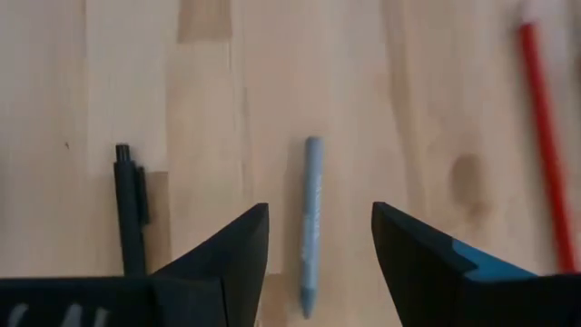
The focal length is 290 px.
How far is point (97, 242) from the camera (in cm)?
14.4
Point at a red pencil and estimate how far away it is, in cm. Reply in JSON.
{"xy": [546, 136], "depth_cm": 14.4}
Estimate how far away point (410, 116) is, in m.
0.146
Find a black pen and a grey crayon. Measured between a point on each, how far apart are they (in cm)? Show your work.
Black pen: at (129, 213), depth ~ 14.1 cm
Grey crayon: at (312, 222), depth ~ 14.2 cm
Difference across the image ~ 8.9 cm
Depth difference = 14.2 - 14.1 = 0.1 cm
Total distance = sqrt(difference across the image**2 + depth difference**2) = sqrt(8.9**2 + 0.1**2) = 8.9 cm
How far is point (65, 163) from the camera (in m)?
0.148
